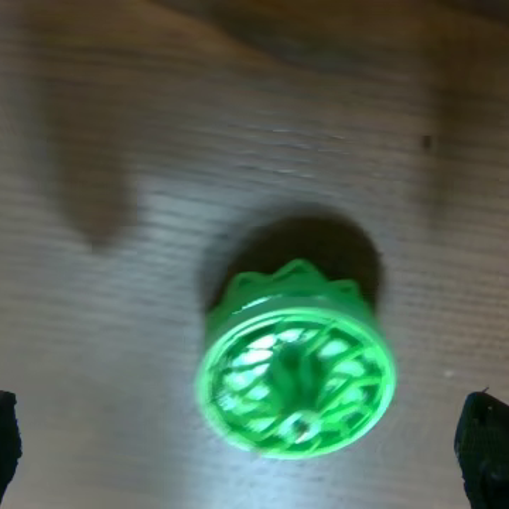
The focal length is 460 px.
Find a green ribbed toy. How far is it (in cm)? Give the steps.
Position in the image: (299, 376)
Opposite edges: (197, 384), (383, 340)
Size in pixels = √((383 - 197)² + (384 - 340)²) = 191 px
Real size ≈ 4.7 cm
Depth = focal length × real size / size in pixels = 460 × 4.7 / 191 = 11.3 cm
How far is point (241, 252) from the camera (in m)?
0.12
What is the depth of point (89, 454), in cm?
16.5
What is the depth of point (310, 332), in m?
0.11
